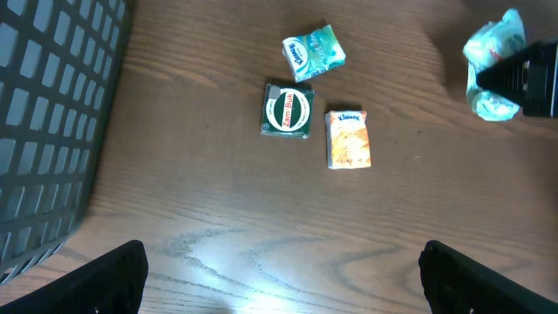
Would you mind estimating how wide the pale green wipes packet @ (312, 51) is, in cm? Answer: I'd estimate 6.9 centimeters.
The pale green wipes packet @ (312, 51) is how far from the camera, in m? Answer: Approximately 0.357 meters.
